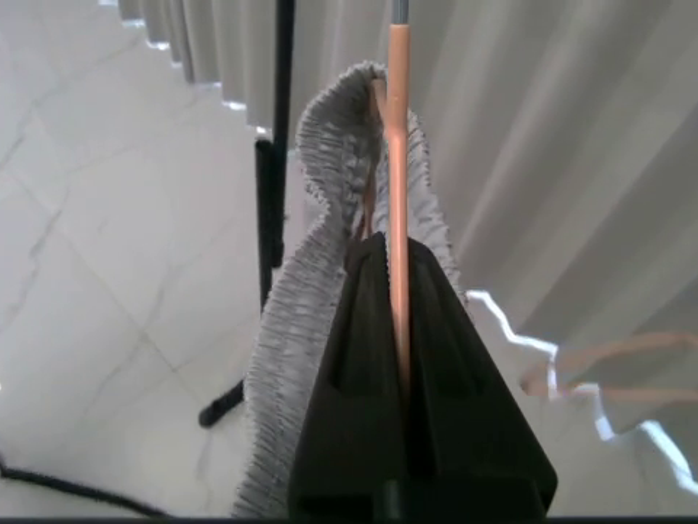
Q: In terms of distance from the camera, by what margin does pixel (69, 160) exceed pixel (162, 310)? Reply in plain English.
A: Pixel (69, 160) is farther by 0.25 m.
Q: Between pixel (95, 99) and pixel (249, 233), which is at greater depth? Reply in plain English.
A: It would be pixel (95, 99).
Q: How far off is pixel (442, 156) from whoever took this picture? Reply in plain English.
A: 1.22 m, roughly.
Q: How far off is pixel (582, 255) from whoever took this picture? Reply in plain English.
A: About 1.06 m from the camera.
